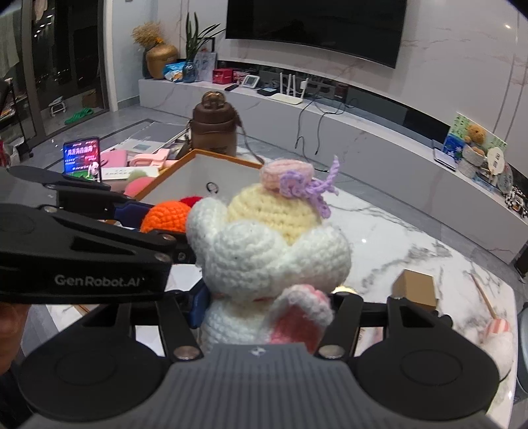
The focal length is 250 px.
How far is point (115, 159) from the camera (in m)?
0.506
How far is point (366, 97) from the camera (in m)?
1.312
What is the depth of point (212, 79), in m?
1.729
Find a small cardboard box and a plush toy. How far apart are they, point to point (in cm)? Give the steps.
Small cardboard box: pixel (415, 286), depth ≈ 29.9 cm
Plush toy: pixel (268, 256), depth ≈ 8.7 cm
Offset across the image ≈ 23.6 cm
Depth offset = 29.9 - 8.7 = 21.2 cm
Straight-line distance = √(offset across the image² + depth offset²) = √(23.6² + 21.2²) = 31.7 cm
